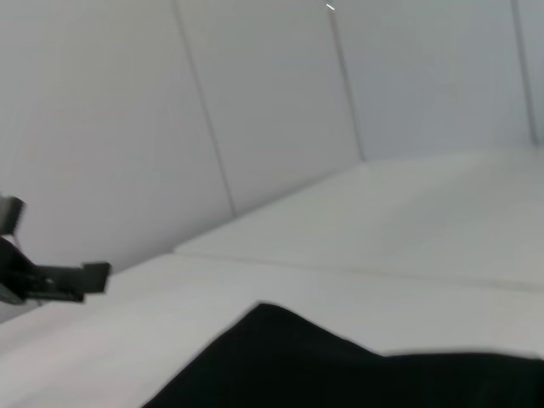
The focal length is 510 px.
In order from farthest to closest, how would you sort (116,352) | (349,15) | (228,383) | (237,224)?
(349,15) > (237,224) > (116,352) > (228,383)

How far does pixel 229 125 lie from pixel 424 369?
29.32 inches

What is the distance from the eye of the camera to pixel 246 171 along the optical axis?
1056 millimetres

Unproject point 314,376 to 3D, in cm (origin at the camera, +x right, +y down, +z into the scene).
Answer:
(2.8, 12.8, 38.7)

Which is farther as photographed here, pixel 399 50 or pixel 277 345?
pixel 399 50

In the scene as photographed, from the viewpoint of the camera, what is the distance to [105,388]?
1.501 ft

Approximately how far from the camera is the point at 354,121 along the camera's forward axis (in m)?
1.245

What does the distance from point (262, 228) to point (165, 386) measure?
49.0cm

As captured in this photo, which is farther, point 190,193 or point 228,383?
point 190,193

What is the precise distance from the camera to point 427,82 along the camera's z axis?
1087 millimetres

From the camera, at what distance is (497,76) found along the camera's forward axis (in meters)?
0.988

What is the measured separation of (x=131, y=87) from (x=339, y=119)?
513 mm

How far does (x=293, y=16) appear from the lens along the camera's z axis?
1.119 m

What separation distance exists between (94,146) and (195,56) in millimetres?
260

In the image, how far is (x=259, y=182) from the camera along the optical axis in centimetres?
108.0

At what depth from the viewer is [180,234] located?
0.967m

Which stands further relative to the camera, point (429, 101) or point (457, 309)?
point (429, 101)

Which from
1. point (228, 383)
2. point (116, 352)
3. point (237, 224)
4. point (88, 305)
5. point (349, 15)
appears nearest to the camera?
point (228, 383)

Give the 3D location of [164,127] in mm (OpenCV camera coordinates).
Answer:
(-204, -141, 937)

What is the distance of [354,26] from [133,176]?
0.606 meters

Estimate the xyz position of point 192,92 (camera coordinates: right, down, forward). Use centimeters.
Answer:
(-15.9, -21.3, 97.2)

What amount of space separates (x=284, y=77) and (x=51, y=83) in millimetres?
480

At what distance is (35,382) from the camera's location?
50.6cm
